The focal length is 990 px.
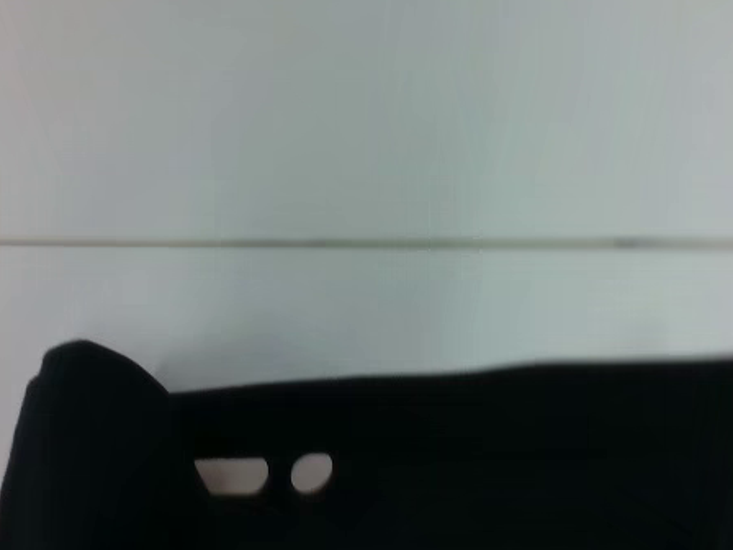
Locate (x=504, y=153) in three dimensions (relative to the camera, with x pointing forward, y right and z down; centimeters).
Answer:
(35.8, 5.0, -4.4)

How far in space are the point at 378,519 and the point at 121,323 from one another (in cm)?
13.3

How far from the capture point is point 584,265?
319 mm

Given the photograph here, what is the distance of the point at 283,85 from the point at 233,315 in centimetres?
11.5

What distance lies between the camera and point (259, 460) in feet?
1.072

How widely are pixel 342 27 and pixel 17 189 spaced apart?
0.160 m

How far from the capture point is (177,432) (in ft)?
1.095

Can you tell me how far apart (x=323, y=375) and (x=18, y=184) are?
7.65 inches

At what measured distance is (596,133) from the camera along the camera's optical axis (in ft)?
1.143

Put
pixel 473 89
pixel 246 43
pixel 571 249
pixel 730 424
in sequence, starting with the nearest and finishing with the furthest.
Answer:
1. pixel 730 424
2. pixel 571 249
3. pixel 473 89
4. pixel 246 43

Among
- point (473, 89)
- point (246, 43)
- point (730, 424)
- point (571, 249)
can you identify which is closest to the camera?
point (730, 424)

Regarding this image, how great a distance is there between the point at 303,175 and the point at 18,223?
0.431ft

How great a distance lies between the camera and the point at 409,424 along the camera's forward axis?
1.012 ft

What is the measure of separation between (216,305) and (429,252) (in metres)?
0.081

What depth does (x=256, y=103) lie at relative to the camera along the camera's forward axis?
0.421m

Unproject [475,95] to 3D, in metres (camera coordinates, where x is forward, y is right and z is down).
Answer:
(0.379, 0.042, -0.069)

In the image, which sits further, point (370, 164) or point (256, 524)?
point (370, 164)

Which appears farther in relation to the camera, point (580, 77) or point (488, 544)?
point (580, 77)

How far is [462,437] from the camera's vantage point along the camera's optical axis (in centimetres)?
30.0

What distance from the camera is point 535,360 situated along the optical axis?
0.306 meters

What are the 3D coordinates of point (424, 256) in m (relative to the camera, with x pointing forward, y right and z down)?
(0.344, 0.020, -0.007)

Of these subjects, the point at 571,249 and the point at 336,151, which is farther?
the point at 336,151

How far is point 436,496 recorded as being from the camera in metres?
0.295
